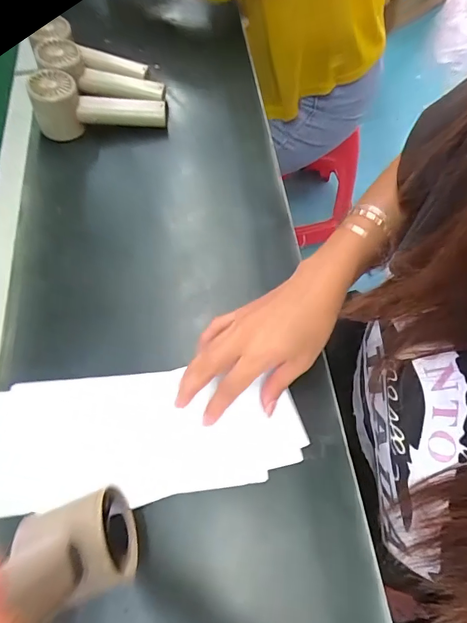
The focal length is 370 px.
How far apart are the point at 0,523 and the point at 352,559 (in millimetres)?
277

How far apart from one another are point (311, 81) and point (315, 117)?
0.625 feet

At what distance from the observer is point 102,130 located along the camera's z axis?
0.482 m

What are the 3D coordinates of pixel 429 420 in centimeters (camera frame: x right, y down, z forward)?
(12.1, 6.8, 23.0)

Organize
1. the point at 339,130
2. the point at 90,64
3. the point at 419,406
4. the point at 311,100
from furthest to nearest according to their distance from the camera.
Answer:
1. the point at 339,130
2. the point at 311,100
3. the point at 90,64
4. the point at 419,406

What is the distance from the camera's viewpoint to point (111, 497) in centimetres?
25.1

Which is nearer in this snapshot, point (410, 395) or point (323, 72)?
point (410, 395)

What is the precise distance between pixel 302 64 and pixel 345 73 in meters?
0.123

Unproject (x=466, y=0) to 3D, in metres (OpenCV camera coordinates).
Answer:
(1.045, -1.393, 1.665)

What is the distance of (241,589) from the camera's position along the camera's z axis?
0.299 m

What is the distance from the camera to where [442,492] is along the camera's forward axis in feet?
0.686

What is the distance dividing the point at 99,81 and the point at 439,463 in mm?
563

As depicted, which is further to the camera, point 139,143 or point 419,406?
point 139,143

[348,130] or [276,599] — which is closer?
[276,599]

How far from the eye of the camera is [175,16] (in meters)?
0.652

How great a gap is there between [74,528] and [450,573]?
0.685ft

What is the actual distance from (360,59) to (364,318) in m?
0.801

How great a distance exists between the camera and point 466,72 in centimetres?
179.8

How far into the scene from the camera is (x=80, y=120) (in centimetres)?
46.5

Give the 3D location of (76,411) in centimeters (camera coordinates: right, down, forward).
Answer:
(-14.4, 9.1, 34.0)

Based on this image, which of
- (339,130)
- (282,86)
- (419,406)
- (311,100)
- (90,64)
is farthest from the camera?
(282,86)

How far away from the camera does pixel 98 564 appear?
0.700ft

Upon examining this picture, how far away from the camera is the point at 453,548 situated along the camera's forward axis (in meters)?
0.199
